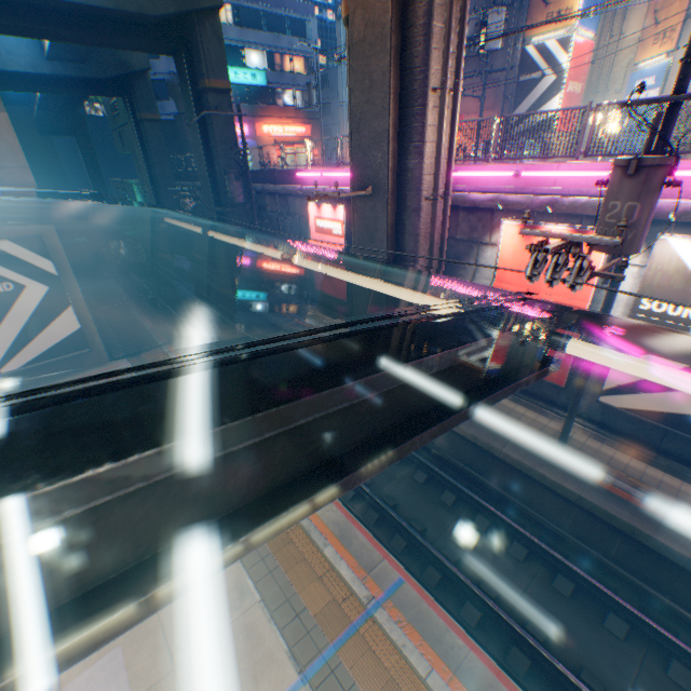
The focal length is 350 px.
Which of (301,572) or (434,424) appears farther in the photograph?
(301,572)

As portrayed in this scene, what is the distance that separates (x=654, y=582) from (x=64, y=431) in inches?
438

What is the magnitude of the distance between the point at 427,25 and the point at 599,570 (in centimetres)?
1343

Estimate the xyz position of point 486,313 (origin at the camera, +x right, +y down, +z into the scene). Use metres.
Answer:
(0.58, -0.13, 1.42)

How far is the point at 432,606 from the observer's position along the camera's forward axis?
21.0 ft

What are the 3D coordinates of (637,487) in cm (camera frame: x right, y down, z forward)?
(713, 347, 844)

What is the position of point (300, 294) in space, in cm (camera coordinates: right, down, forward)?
(-275, -314, 2117)

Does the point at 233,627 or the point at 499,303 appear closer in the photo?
the point at 499,303

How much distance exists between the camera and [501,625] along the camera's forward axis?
7117 millimetres

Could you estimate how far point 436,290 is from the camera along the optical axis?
2.28 m

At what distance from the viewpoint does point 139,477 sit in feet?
1.71

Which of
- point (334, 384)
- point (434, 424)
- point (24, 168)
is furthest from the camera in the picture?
point (24, 168)

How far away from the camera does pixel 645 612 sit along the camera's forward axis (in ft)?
23.7

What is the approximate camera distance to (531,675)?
21.1ft

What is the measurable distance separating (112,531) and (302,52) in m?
48.2

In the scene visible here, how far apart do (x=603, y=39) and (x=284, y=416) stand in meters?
29.7

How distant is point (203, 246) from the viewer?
32250mm

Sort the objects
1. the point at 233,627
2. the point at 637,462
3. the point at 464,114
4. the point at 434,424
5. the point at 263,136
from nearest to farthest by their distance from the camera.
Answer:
the point at 434,424
the point at 233,627
the point at 637,462
the point at 464,114
the point at 263,136

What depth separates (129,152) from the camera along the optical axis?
41.8 m

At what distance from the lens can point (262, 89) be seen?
36.1 metres

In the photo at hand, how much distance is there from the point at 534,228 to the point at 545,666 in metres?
9.55

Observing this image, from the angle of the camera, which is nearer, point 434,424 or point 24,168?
point 434,424

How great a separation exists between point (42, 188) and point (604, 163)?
63975mm
